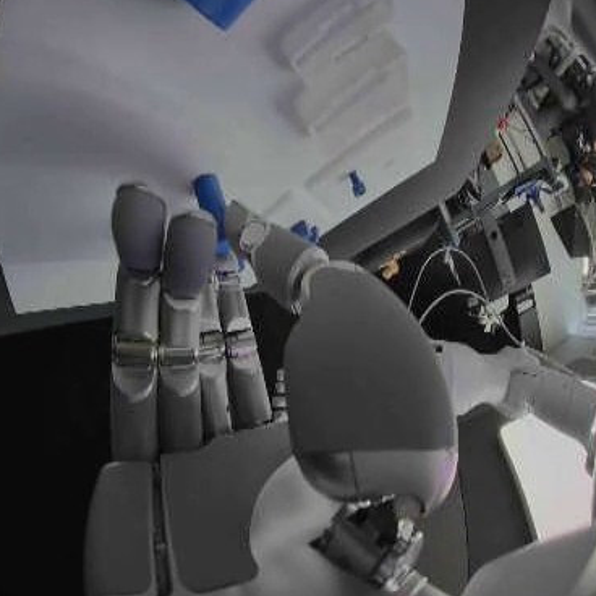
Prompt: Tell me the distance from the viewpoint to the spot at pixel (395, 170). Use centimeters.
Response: 24.8 centimetres

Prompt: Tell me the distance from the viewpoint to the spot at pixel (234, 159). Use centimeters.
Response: 13.1 centimetres

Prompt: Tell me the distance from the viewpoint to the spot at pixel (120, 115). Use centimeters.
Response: 6.3 centimetres

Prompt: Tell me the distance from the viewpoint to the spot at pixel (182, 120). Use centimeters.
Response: 8.7 centimetres

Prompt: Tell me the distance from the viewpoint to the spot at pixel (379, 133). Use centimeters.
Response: 16.7 centimetres

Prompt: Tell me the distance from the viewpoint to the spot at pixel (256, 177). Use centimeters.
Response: 15.8 centimetres

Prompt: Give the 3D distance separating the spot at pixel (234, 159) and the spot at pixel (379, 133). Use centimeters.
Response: 12.9 centimetres

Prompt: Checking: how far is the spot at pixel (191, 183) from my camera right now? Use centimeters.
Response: 12.8 centimetres

